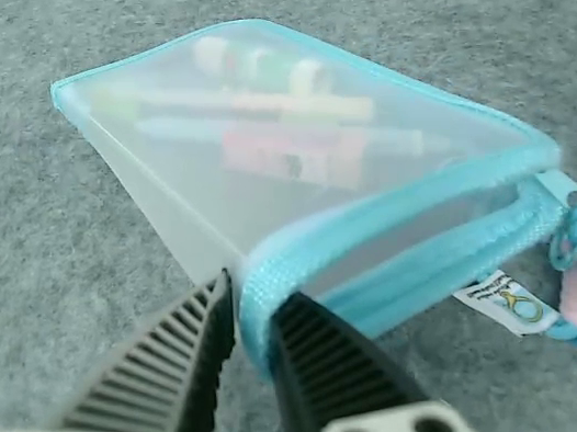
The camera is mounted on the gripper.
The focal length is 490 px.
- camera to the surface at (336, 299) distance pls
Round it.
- The surface at (336, 299) sits about 13 cm away.
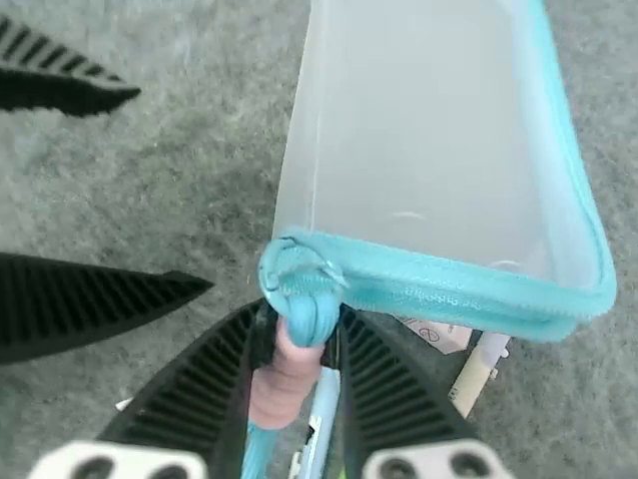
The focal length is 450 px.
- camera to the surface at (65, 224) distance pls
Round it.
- The surface at (65, 224) sits about 21 cm away.
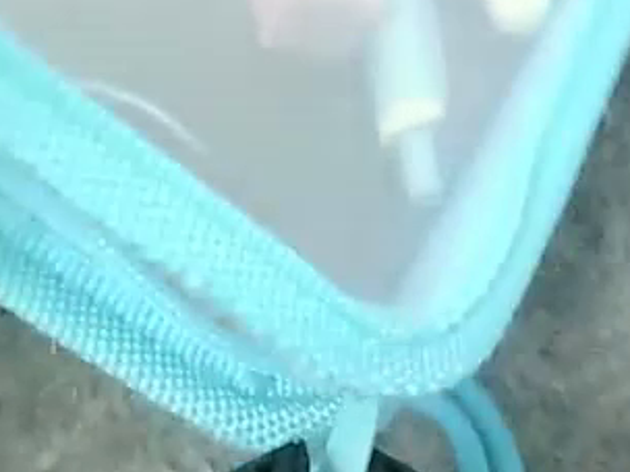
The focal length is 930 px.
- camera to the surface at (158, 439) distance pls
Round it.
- The surface at (158, 439) sits about 19 cm away.
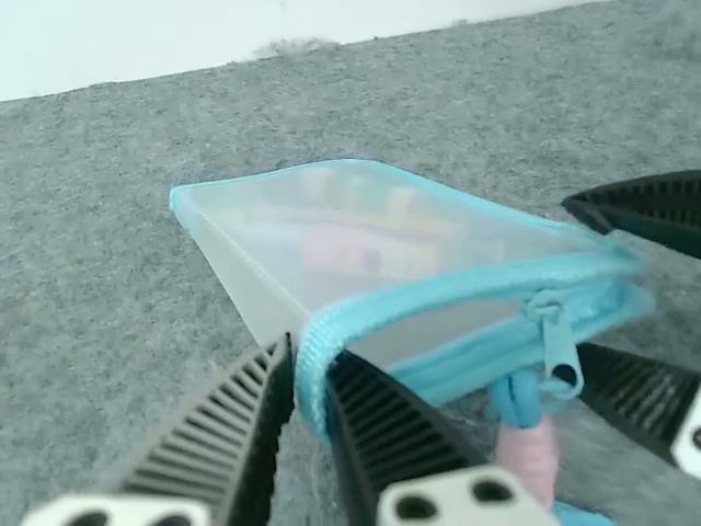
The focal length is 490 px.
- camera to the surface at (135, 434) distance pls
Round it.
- The surface at (135, 434) sits about 21 cm away.
